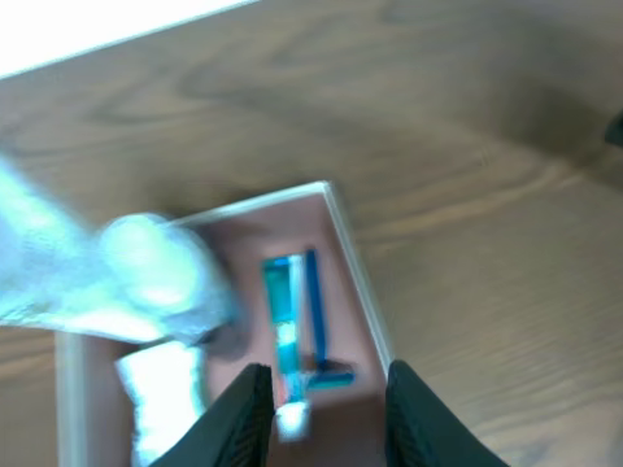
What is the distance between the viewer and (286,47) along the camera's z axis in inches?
18.29

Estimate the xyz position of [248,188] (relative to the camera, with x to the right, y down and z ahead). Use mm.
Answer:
(-59, -42, 401)

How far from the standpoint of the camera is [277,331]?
1.088 ft

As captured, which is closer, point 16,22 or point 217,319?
point 217,319

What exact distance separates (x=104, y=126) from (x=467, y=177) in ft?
1.212

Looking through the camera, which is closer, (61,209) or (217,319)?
(217,319)

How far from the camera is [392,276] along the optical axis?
0.358 m

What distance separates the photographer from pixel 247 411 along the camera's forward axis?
0.074m

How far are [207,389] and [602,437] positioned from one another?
29.6 centimetres

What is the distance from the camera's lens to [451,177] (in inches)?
15.34

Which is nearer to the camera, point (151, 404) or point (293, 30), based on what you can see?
point (151, 404)

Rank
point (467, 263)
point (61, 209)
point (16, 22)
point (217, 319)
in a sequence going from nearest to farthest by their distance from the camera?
point (217, 319) → point (467, 263) → point (61, 209) → point (16, 22)

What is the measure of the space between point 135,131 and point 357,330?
0.300 metres

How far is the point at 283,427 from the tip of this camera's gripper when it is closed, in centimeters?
24.4

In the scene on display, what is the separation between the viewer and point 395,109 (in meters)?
0.423

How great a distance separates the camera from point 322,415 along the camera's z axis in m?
0.320

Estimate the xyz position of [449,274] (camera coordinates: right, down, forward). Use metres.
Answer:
(0.117, 0.035, 0.355)

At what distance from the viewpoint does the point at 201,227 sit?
0.301 metres

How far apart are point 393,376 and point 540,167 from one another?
37.1cm

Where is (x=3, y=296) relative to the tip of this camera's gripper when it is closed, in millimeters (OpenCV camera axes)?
(-129, -8, 80)

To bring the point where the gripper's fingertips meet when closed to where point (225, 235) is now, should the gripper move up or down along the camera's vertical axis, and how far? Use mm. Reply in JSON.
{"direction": "up", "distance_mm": 32}

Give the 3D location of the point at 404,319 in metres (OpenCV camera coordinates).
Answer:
(0.076, 0.071, 0.344)

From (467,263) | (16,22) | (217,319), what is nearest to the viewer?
(217,319)

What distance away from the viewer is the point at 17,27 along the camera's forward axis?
44.1 cm

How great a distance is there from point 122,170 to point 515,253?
376 mm

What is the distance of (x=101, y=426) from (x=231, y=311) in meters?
0.111

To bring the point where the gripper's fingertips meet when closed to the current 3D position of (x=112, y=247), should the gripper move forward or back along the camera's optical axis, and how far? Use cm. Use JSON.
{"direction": "forward", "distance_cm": 10.7}
